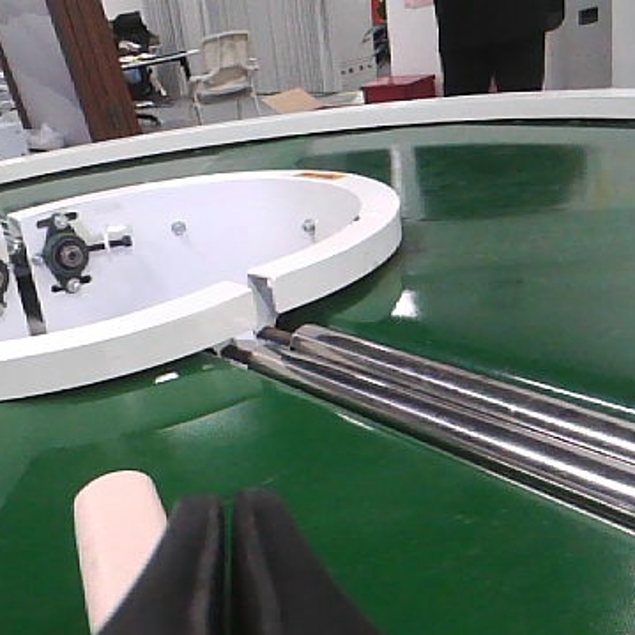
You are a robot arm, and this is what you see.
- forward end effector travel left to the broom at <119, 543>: 19.4 cm
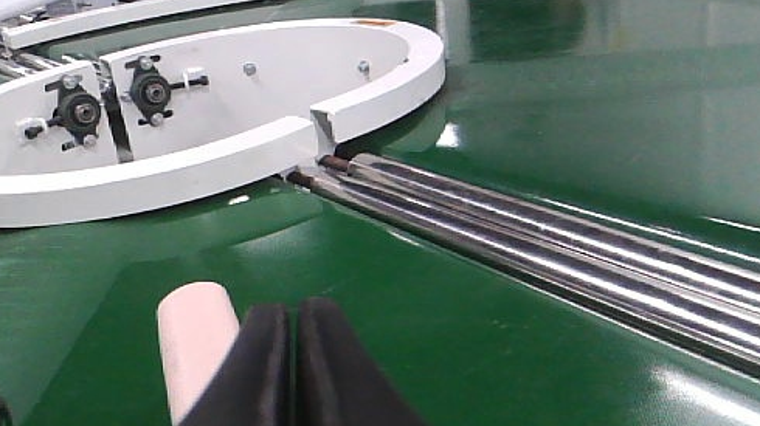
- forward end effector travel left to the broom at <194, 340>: 20.0 cm
